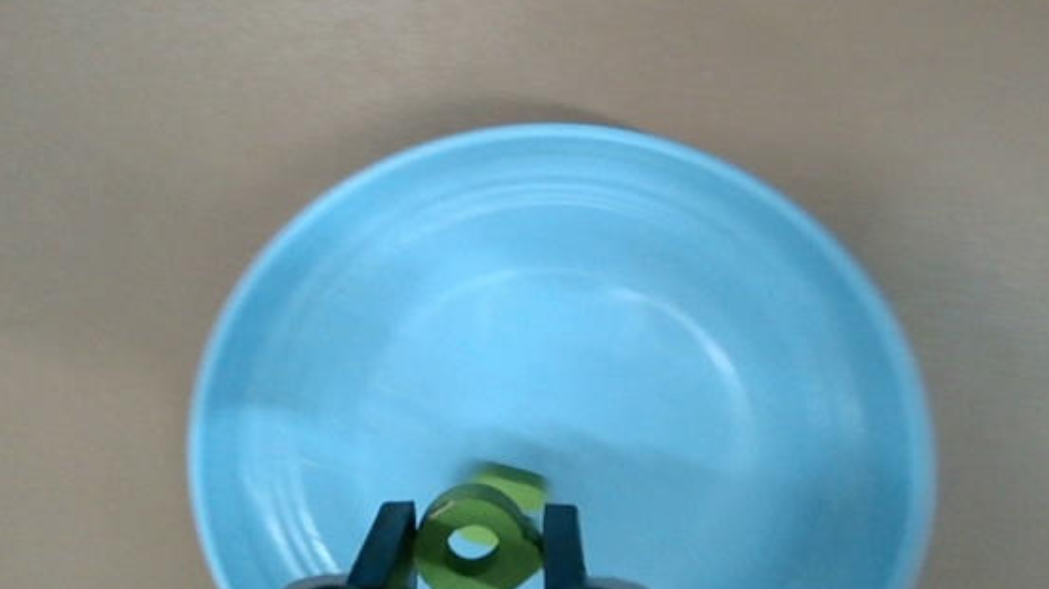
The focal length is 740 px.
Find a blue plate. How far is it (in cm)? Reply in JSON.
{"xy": [596, 309], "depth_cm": 20.4}
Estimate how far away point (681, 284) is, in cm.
19.9
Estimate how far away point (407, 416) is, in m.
0.215
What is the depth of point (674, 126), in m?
0.198
